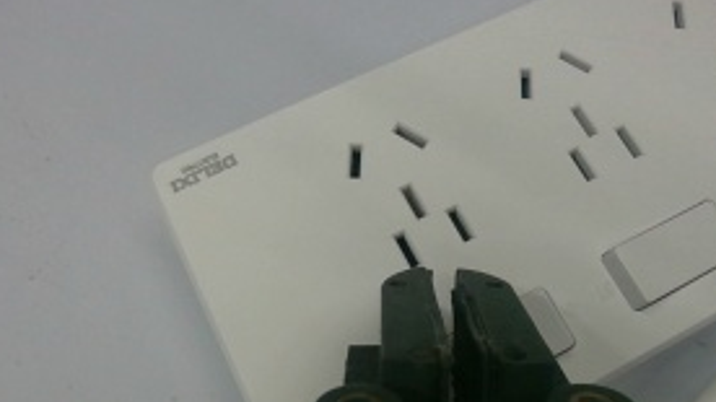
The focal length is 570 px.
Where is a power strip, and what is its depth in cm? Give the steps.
Location: (491, 118)
Opposite edges: (512, 11), (657, 349)
Size in the image = √((657 - 512)² + (349 - 11)²) = 368 px
Real size ≈ 8.5 cm
Depth = focal length · real size / size in the image = 570 · 8.5 / 368 = 13.2 cm
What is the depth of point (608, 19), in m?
0.135
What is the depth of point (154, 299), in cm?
13.9
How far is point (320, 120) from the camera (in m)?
0.126
